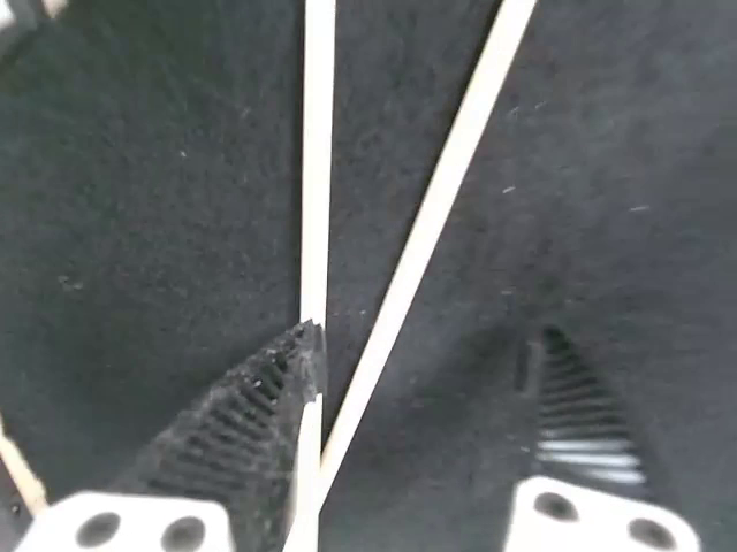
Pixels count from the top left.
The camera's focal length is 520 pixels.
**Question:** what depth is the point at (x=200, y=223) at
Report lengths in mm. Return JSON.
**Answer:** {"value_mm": 123}

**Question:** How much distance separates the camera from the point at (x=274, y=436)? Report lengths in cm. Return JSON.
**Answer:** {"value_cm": 9.5}

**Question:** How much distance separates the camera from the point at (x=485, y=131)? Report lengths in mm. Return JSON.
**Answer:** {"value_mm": 117}

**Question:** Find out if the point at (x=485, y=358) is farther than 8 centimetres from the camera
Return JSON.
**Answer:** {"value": true}

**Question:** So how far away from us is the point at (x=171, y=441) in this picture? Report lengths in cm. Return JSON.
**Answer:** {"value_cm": 8.9}

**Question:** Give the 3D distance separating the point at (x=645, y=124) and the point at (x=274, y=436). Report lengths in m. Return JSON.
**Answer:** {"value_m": 0.104}

